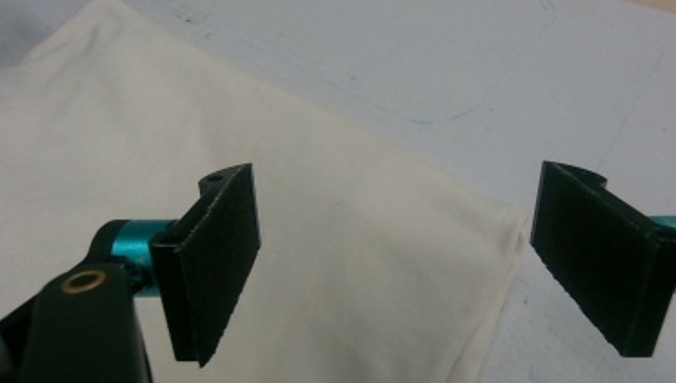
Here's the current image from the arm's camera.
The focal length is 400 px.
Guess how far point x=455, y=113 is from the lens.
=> 223 mm.
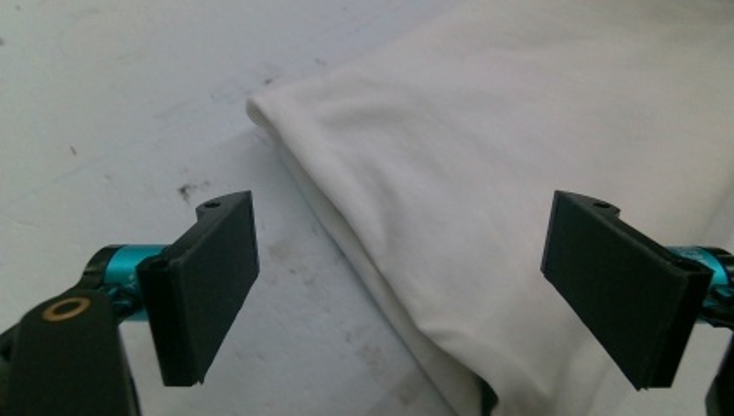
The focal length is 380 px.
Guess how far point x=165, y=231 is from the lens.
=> 150 mm.
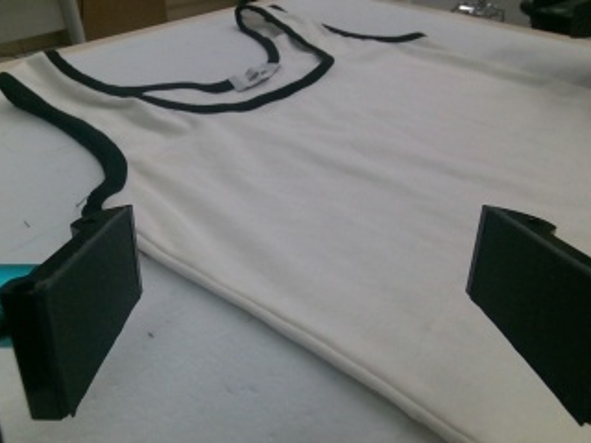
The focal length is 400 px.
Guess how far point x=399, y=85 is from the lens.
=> 329 mm.
